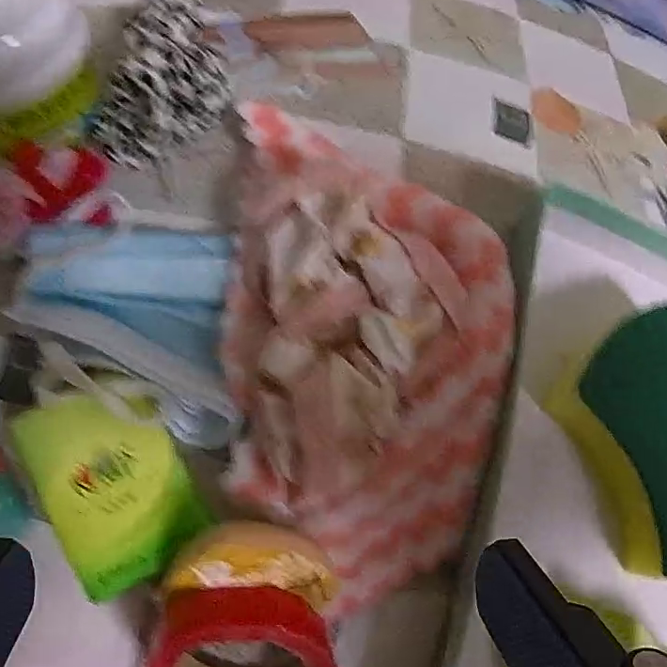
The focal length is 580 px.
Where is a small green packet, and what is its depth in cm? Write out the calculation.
Position in the image: (114, 492)
Edges: (64, 394), (159, 575)
Apparent size = √((159 − 64)² + (575 − 394)²) = 204 px
True size ≈ 6.2 cm
Distance = focal length × true size / apparent size = 580 × 6.2 / 204 = 17.6 cm
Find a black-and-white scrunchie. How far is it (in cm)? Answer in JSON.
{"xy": [170, 84], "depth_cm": 17.9}
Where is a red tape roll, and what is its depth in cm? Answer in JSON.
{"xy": [245, 657], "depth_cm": 17.8}
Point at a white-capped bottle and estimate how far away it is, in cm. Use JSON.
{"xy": [1, 23], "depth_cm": 13.1}
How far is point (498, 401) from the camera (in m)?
0.176
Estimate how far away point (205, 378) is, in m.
0.178
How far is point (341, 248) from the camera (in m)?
0.168
